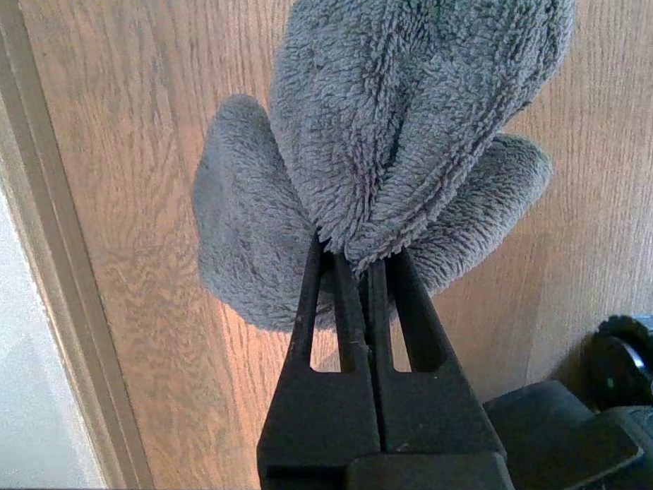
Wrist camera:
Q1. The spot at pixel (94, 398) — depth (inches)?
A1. 19.5

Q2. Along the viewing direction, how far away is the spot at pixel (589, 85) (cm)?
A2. 43.7

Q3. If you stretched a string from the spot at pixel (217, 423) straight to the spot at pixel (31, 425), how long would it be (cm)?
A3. 22.9

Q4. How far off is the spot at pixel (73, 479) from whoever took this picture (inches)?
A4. 18.8

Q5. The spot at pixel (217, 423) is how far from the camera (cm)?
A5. 59.0

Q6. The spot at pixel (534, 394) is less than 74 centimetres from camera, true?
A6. yes

